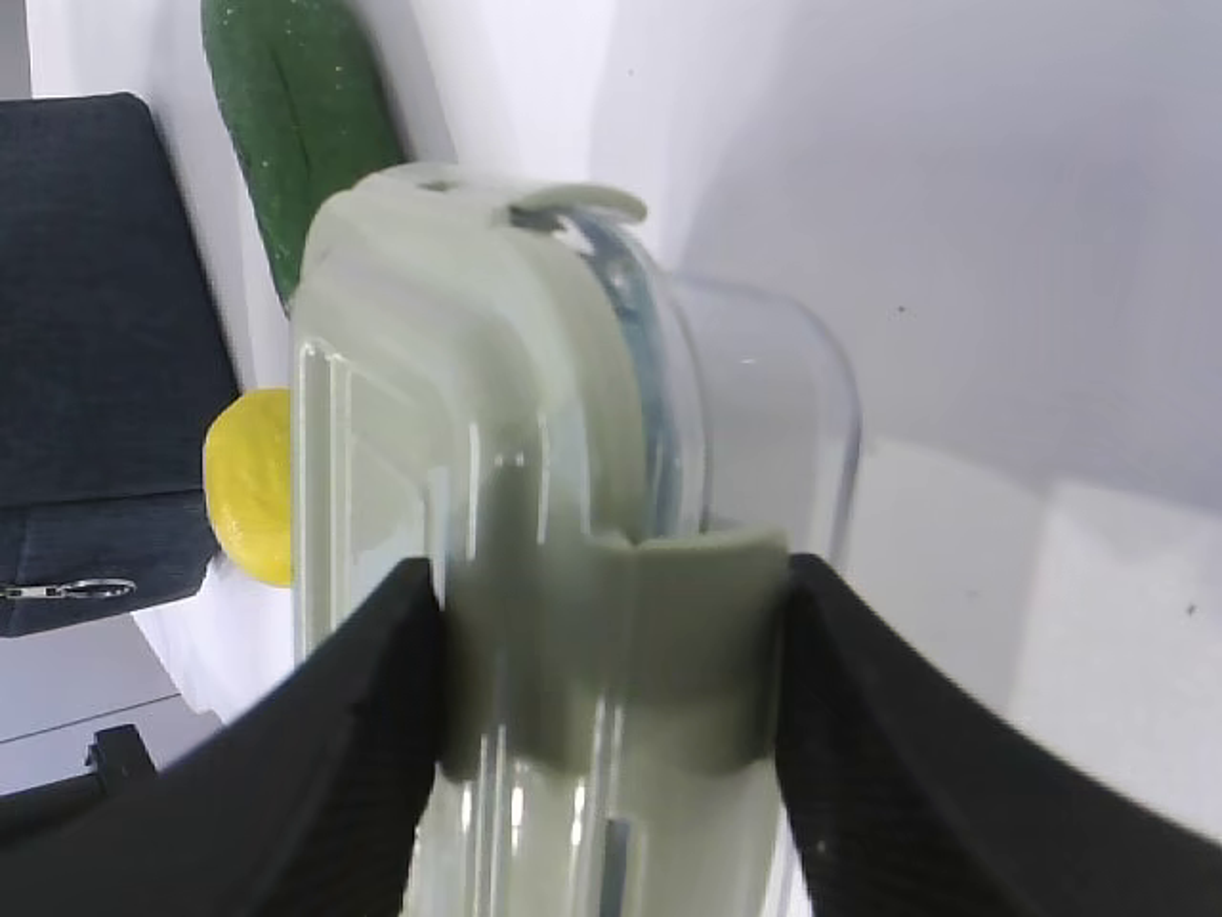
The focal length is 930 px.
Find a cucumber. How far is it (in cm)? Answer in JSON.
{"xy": [291, 62], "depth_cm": 25.1}
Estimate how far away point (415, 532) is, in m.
0.122
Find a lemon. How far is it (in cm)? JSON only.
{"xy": [249, 438], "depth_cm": 30.3}
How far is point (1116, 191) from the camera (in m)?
0.121
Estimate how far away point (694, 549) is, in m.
0.093
